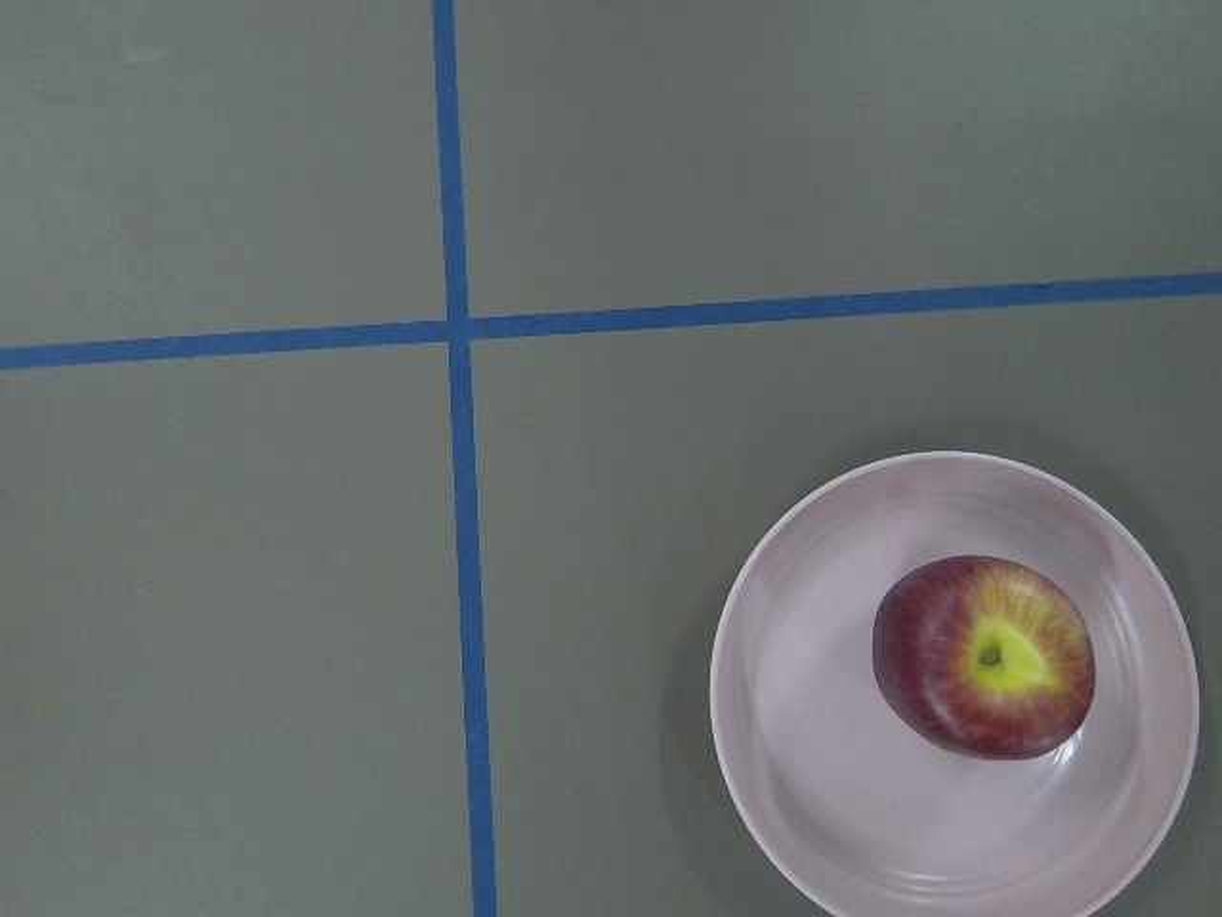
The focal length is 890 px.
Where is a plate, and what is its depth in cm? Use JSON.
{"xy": [820, 767], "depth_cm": 38.1}
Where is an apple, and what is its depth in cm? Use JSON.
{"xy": [984, 656], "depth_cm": 31.9}
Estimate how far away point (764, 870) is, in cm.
38.2
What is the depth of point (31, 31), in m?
0.424
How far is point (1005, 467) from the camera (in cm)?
37.4
